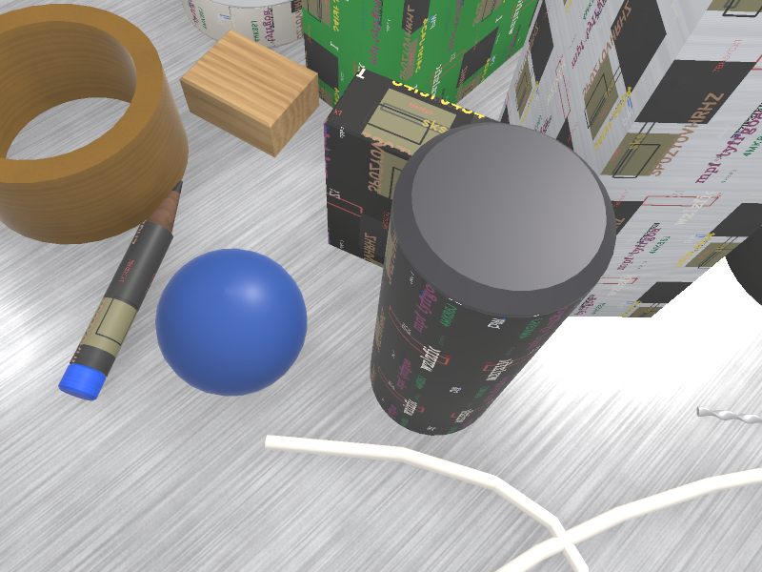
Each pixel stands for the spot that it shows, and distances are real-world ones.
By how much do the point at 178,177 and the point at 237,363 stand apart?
122 mm

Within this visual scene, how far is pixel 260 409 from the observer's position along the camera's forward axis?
9.82 inches

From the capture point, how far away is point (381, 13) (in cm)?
24.2

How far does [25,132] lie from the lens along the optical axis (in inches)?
11.87

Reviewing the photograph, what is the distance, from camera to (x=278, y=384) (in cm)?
25.4

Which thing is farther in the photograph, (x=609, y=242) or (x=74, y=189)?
(x=74, y=189)

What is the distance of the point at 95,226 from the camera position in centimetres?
26.8

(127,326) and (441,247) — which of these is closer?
(441,247)

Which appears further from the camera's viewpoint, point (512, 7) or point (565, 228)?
point (512, 7)

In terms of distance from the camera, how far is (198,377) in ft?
0.703

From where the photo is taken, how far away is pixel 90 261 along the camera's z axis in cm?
27.3

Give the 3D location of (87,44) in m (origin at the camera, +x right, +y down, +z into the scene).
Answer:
(-0.136, -0.112, 0.281)

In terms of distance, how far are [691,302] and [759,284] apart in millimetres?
31

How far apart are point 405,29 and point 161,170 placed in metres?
0.124

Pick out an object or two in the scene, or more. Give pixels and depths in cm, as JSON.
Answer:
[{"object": "marker", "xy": [121, 302], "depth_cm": 25.0}, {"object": "ball", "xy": [230, 322], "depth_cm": 20.7}]

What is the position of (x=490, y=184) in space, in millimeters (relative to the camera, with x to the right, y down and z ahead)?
(25, -24, 141)

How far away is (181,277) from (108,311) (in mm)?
52

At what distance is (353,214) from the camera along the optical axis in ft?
0.823
